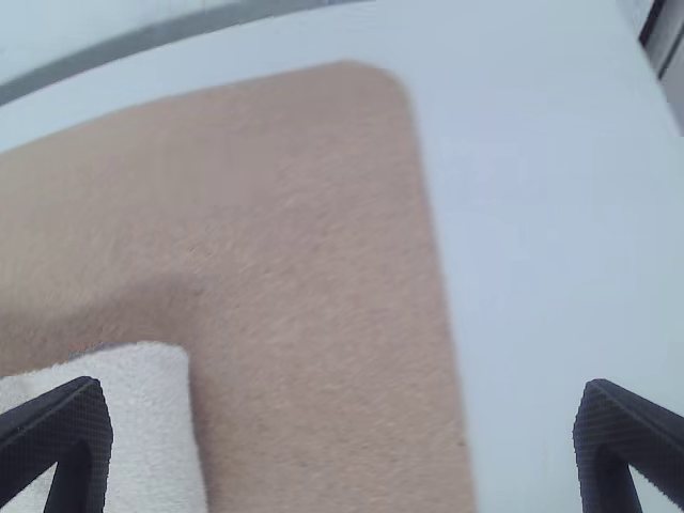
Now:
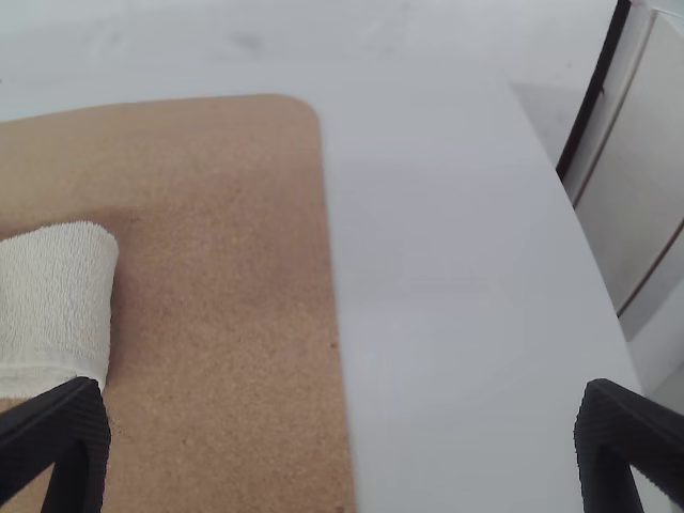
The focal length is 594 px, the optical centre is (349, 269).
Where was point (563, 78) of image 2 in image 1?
out of view
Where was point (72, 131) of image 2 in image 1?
[94, 161]
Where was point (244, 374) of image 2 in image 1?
[364, 492]
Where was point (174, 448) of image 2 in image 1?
out of view
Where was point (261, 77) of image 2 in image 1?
[321, 46]
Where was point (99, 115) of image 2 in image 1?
[124, 133]
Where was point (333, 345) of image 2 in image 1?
[463, 445]
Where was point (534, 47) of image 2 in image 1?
out of view
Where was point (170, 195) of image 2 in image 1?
[235, 249]
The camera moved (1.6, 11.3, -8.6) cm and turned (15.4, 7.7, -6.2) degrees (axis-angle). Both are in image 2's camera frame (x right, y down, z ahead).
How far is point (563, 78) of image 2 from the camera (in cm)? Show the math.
Match in image 1: out of view, so can't triangulate
Depth ≈ 85.6 cm
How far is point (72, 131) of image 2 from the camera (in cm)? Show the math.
Match in image 1: (94, 161)
Lens distortion: too large to triangulate
Depth ≈ 41.9 cm
